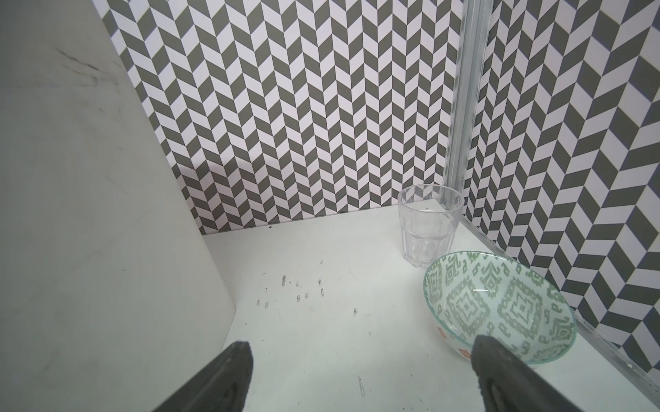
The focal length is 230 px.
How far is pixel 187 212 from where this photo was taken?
8.13 inches

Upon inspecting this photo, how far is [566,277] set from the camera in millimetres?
296

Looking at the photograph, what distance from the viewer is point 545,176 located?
30.5 centimetres

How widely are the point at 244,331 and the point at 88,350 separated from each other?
15.4 centimetres

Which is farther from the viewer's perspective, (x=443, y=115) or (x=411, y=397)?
(x=443, y=115)

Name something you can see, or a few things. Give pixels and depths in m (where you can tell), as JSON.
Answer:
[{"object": "clear glass", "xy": [428, 225]}, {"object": "patterned bowl", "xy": [500, 303], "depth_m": 0.237}]

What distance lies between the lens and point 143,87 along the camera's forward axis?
0.37m

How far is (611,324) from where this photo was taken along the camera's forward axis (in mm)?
256

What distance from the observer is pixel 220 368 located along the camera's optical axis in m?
0.07

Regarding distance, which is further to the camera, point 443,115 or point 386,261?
point 443,115

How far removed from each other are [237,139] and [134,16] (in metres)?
0.20

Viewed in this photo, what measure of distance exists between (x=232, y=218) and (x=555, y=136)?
54.3cm

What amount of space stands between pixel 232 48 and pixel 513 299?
0.49 meters

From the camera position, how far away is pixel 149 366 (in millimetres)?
150

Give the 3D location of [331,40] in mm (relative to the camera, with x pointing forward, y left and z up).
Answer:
(375, 23, 268)

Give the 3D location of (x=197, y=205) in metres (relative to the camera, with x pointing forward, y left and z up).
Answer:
(0.459, 0.299, 0.018)

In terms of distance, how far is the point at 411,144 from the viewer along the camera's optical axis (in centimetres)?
46.5

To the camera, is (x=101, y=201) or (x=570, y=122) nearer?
(x=101, y=201)
